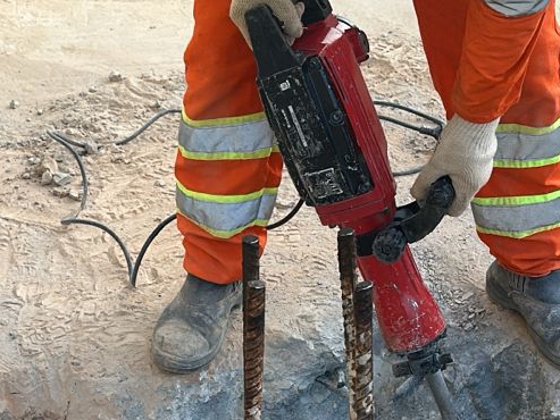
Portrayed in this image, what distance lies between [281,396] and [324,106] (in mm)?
1088

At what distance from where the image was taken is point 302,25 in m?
2.52

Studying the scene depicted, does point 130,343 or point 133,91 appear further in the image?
point 133,91

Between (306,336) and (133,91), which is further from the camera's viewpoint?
(133,91)

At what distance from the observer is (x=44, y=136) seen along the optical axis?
4.12 meters

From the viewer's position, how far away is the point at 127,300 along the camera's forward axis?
3282 millimetres

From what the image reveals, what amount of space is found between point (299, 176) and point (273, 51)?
0.30 metres

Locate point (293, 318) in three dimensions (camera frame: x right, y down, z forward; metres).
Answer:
(0.04, 0.33, 3.22)

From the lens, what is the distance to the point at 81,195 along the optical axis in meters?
3.73

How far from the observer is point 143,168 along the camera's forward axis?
3.95m

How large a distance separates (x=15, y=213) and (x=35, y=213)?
0.07m

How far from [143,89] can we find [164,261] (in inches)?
48.1

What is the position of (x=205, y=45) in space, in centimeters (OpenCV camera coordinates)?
(-19, -41, 278)

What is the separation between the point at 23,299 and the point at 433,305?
1258mm

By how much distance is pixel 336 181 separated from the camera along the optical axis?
97.9 inches

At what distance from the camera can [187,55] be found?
287 centimetres

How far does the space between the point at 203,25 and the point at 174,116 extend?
1.55 meters

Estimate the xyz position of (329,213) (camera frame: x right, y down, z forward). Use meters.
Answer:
(0.11, 0.01, 2.58)

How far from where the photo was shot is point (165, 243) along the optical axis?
3.55m

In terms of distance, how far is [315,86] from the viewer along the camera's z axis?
239 cm
